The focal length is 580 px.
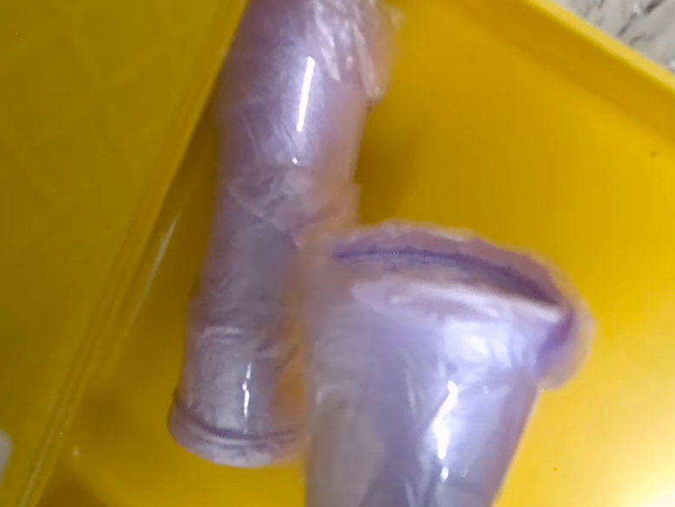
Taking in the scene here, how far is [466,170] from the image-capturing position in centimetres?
14.1

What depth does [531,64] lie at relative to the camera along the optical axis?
0.132 meters

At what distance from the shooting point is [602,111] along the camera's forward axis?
12.7 centimetres

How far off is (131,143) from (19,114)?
0.056 feet

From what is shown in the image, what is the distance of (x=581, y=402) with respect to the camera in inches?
5.50

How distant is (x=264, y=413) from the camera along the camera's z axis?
0.134 metres

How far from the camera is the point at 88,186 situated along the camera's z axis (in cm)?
7.3

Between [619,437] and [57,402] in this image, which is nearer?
[57,402]

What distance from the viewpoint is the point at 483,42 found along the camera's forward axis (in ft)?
0.444

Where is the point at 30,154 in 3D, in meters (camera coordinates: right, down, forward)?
(-0.032, -0.010, 0.063)

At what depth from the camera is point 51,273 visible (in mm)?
77

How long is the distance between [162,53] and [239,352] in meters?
0.073

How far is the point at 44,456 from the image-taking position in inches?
4.01

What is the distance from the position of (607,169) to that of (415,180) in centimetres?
4.6

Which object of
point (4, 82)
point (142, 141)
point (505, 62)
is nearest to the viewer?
point (4, 82)

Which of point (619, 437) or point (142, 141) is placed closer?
point (142, 141)

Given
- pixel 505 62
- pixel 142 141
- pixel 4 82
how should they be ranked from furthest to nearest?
pixel 505 62, pixel 142 141, pixel 4 82

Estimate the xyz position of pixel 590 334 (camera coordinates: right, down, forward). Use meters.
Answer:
(0.061, 0.018, 0.135)

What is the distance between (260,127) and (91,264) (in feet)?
0.154

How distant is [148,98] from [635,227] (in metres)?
0.108

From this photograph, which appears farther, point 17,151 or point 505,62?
point 505,62

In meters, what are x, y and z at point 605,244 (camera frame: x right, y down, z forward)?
(0.064, -0.002, 0.132)

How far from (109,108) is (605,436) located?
12.9 centimetres
